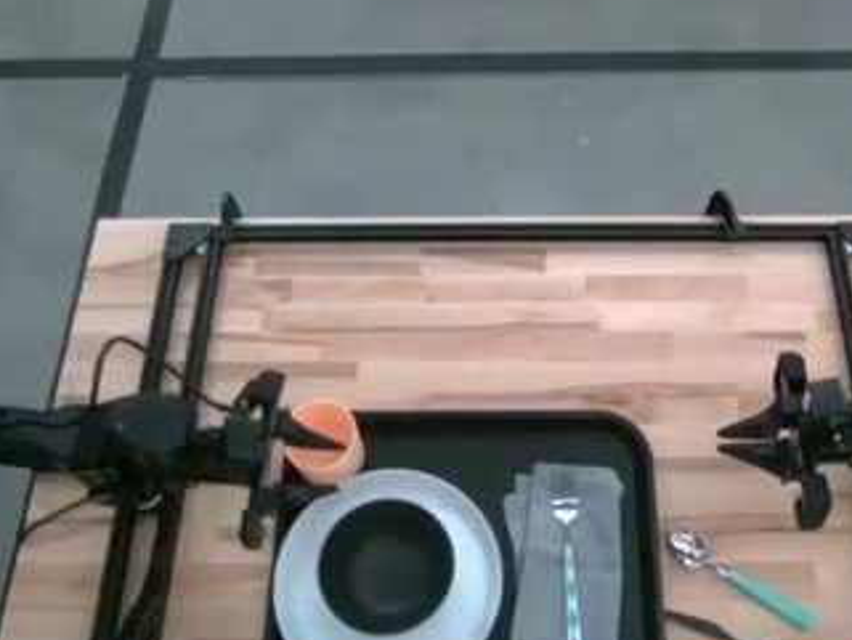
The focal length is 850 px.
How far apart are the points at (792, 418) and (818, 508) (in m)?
0.112
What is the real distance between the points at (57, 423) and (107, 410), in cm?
4.9
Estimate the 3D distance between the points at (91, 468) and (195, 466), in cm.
9.7
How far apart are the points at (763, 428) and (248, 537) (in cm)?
54.8
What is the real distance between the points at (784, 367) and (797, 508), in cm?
15.0
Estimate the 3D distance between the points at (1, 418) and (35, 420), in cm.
3.2
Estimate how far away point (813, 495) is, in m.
0.823
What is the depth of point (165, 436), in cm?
79.5
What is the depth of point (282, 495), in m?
0.877
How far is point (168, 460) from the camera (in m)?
0.829
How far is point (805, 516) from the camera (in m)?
0.838
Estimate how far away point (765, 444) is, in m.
0.881
